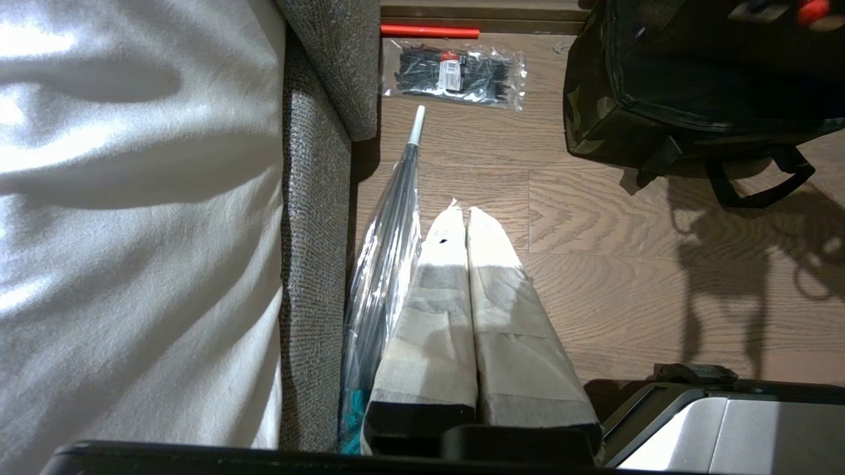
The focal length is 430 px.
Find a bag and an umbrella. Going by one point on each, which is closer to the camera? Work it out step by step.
Bag: at (705, 84), depth ≈ 50.5 cm
Umbrella: at (391, 238), depth ≈ 63.5 cm
Compare the depths: 50.5 < 63.5
Closer to the camera: bag
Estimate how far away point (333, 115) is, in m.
0.445
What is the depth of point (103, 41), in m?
0.150
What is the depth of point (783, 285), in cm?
63.3
